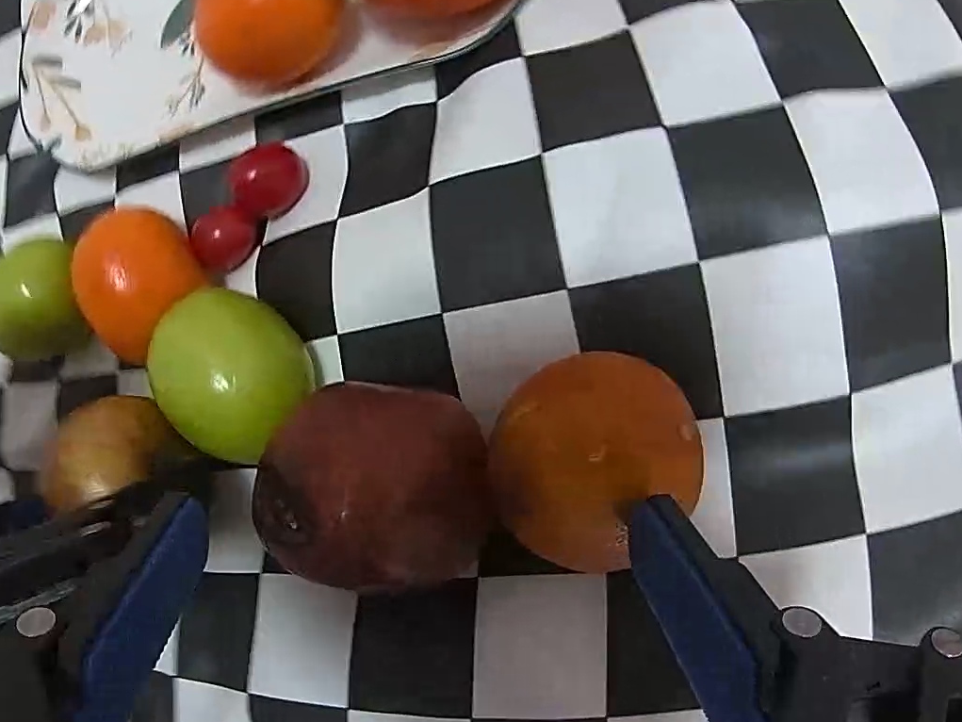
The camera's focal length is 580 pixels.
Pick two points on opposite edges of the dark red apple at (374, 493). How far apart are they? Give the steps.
Real size ≈ 5.5 cm
Opposite edges: (363, 593), (386, 385)
Size in pixels = √((386 − 363)² + (593 − 385)²) = 209 px
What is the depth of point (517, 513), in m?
0.135
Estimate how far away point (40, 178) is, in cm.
25.2
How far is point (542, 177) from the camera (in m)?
0.170
